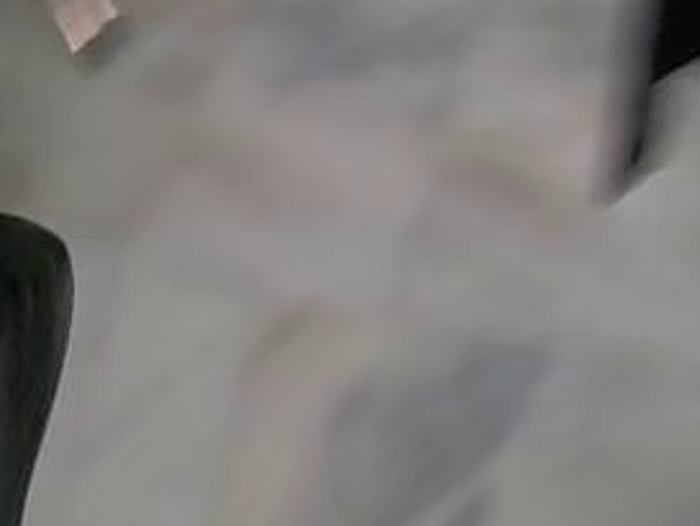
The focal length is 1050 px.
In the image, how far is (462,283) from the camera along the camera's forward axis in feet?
2.911

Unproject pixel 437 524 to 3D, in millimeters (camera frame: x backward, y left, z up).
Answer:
(-817, -67, -201)

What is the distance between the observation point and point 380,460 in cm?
84.5

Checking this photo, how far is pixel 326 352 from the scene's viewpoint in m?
0.893

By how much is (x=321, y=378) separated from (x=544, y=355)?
0.611ft

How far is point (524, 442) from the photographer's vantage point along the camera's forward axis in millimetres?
825

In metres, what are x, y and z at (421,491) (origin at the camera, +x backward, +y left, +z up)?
(-0.829, -0.056, -0.178)

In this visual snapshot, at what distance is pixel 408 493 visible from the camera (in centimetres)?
83.1

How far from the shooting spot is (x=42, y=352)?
0.092 metres

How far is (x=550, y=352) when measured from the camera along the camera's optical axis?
0.846 meters

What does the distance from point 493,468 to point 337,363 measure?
15.7 cm

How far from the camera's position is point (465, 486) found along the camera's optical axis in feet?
2.700

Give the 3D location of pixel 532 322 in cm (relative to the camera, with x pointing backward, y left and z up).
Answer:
(-85.8, -14.9, -4.7)

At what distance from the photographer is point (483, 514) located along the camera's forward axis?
81.4cm
